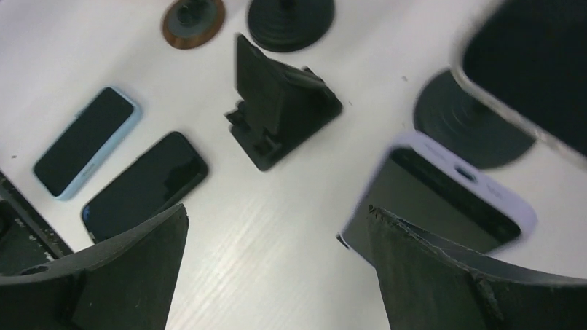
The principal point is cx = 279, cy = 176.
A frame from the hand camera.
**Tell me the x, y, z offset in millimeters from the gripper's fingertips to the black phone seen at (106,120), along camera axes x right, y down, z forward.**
[-214, -86, 242]

